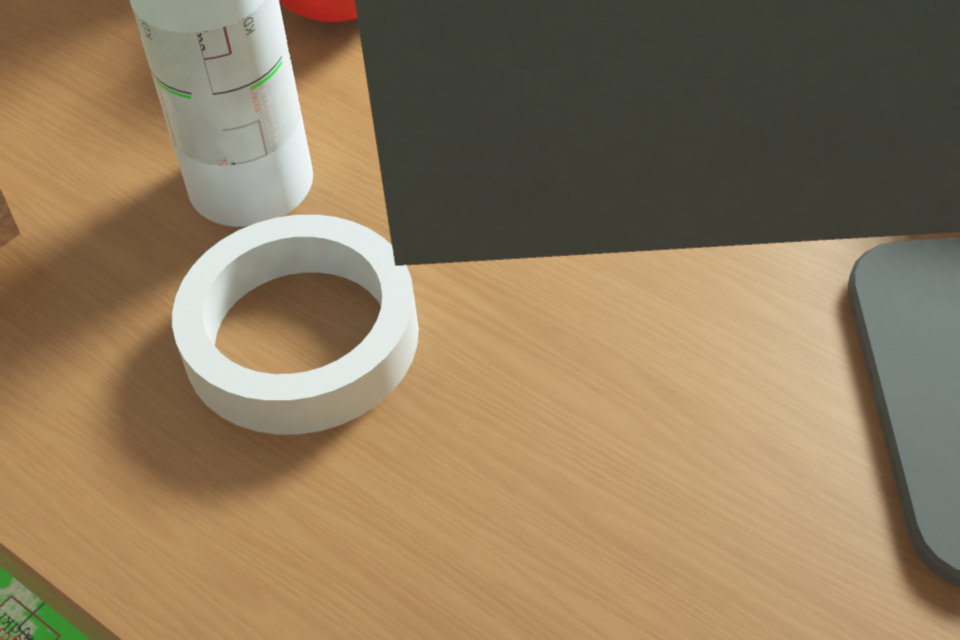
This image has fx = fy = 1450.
Identify the one closer to the camera: the spot at pixel (x=260, y=178) or the spot at pixel (x=904, y=470).
=> the spot at pixel (x=904, y=470)
What's the front-to-back distance from the spot at pixel (x=931, y=201) to the spot at pixel (x=210, y=183), relative to the camera?
=> ~17 cm
For this photo, is the spot at pixel (x=455, y=194) or the spot at pixel (x=147, y=87) closer to the camera?
=> the spot at pixel (x=455, y=194)
Quick one: depth of the spot at pixel (x=571, y=25)?
=> ~42 cm
How distant is the spot at pixel (x=571, y=25) from the spot at pixel (x=455, y=194)?
=> ~8 cm
how far the spot at pixel (x=260, y=178) from the spot at pixel (x=147, y=87)
=> ~12 cm
